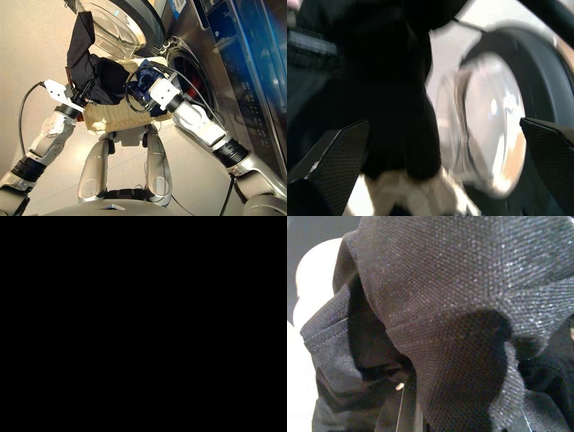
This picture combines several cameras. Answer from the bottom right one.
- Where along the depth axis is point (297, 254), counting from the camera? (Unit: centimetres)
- 28cm from the camera.
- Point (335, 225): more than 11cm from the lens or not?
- Yes.
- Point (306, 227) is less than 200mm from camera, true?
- No.
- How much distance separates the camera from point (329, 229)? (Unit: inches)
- Depth: 10in.
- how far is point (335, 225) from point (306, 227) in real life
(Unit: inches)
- About 2in.
